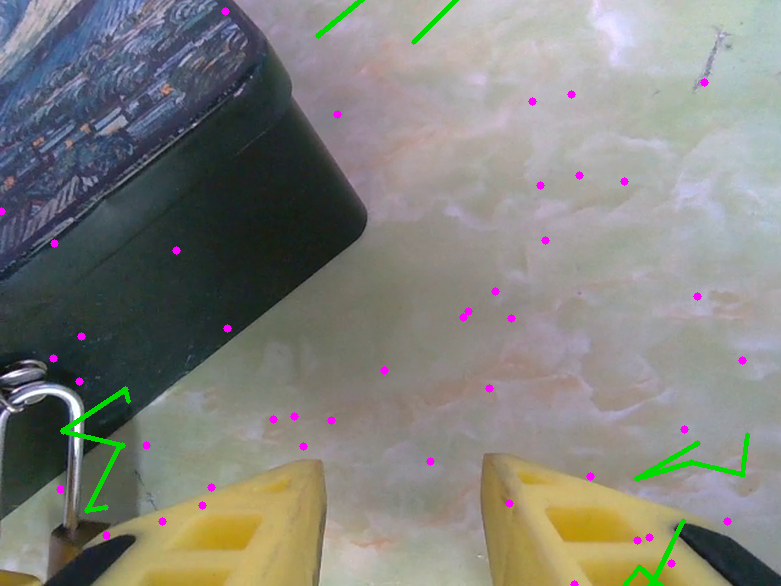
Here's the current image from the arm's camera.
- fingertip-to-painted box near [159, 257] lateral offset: Left by 2.7 inches
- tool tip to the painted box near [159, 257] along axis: 2.3 inches
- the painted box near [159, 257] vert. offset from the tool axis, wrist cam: Up by 1.0 inches
